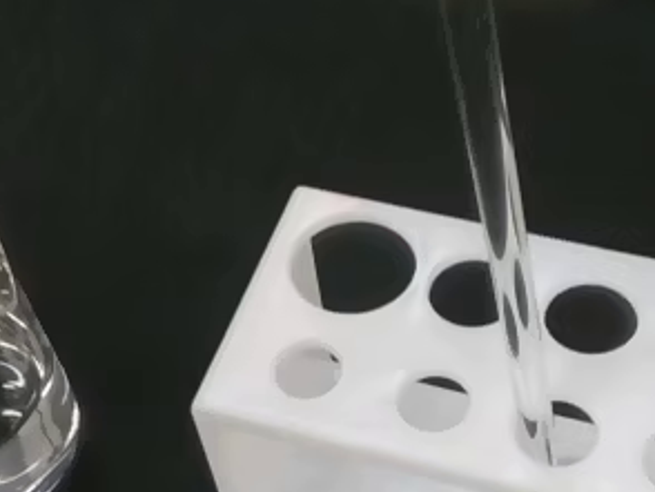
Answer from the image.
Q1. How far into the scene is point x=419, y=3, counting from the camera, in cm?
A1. 53.0 centimeters.

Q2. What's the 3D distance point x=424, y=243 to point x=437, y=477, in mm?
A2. 66 millimeters.

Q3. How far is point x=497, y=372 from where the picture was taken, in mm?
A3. 313 millimeters.

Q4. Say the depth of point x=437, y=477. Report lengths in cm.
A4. 30.2 centimeters.

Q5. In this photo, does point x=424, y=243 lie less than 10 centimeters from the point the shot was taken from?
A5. Nope.

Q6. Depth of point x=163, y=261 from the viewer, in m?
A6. 0.461 meters.

